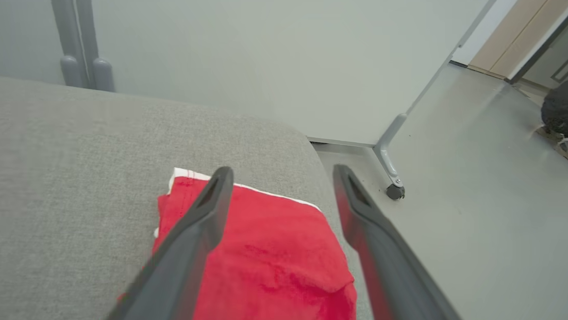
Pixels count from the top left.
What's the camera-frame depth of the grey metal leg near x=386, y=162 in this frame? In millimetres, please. 961 mm.
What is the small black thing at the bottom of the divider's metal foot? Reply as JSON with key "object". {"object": "caster wheel"}
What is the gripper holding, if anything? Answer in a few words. Nothing clearly; its jaws are open
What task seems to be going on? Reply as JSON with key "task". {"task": "handling or folding a piece of fabric on a table"}
